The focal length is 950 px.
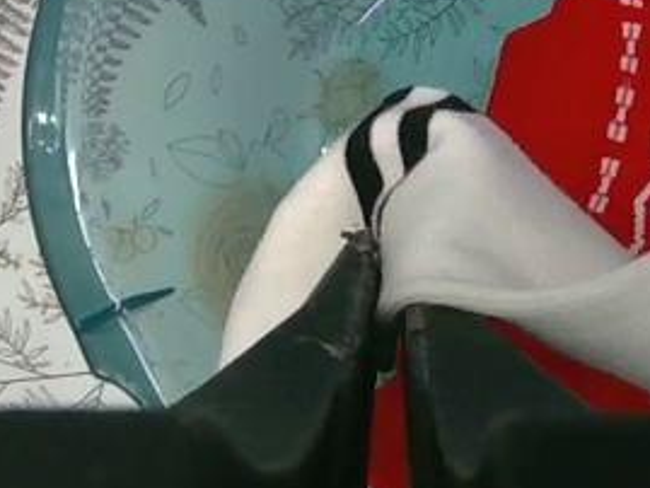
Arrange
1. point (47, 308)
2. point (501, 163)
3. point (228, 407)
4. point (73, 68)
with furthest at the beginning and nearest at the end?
point (47, 308) > point (73, 68) > point (501, 163) > point (228, 407)

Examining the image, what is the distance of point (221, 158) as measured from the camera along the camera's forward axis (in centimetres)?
28.1

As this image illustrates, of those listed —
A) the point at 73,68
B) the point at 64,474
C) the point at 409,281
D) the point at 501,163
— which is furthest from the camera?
the point at 73,68

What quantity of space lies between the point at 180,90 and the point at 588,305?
18.1 centimetres

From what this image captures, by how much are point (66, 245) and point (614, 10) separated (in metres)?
0.131

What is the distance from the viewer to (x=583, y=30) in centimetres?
21.1

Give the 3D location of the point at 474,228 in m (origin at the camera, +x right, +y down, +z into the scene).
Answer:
(0.021, -0.002, 0.135)

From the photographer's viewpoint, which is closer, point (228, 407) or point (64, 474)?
point (64, 474)

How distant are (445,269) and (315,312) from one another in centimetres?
2.4

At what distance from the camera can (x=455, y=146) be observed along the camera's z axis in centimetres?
14.5

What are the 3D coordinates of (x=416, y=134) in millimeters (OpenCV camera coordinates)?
(15, -18, 150)

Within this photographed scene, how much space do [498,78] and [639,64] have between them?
1.28 inches

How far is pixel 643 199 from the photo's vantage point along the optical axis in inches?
8.11

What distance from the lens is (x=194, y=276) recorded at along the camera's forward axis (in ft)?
0.940

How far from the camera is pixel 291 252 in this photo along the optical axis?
150mm

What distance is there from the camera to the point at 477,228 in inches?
5.34

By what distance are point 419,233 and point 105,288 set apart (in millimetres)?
88

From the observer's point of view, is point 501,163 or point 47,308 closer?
point 501,163

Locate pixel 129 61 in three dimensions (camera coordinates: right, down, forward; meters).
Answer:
(-0.059, -0.056, 0.290)

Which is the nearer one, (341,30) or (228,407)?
(228,407)

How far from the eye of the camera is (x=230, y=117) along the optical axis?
0.915 feet

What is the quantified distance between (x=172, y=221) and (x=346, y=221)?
0.150 metres

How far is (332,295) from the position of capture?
0.115 m
